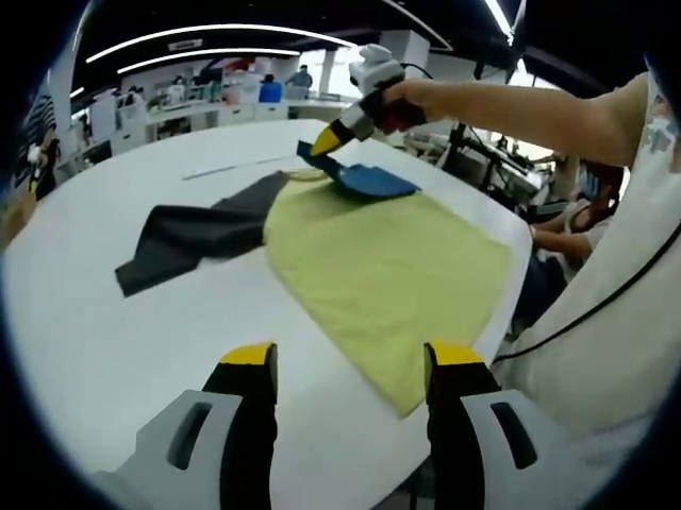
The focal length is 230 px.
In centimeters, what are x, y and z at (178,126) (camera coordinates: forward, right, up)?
(295.8, -336.8, 245.5)

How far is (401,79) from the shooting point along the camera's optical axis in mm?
246

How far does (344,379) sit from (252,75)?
2.643m

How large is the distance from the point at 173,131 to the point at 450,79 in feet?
18.044

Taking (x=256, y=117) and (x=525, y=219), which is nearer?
(x=525, y=219)

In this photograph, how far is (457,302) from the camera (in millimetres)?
241

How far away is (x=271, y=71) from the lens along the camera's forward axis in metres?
3.916

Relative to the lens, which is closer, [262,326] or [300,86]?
[262,326]

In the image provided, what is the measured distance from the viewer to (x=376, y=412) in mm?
141

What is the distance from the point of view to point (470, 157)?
5.826 ft

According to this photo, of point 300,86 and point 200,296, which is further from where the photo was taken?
point 300,86

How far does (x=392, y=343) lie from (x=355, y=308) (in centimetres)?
4.9

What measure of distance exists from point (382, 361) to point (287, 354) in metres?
0.079

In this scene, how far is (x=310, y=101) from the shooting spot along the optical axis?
8.848 ft

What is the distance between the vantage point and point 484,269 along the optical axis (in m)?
0.299

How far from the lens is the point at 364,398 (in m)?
0.149

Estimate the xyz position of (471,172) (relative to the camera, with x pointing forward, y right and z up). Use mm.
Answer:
(1866, 1182, 767)
